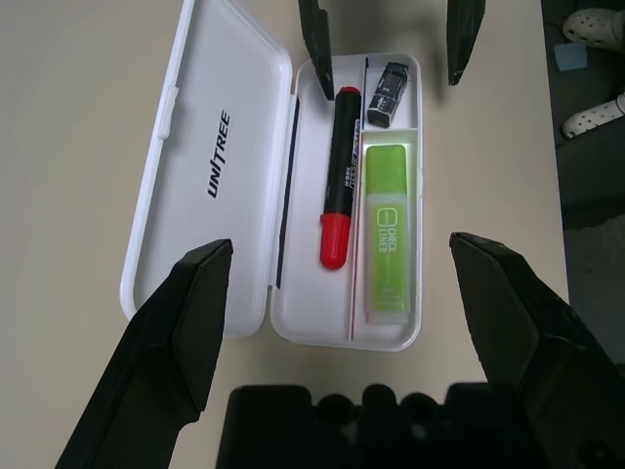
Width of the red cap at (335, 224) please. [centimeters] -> 1.6 cm
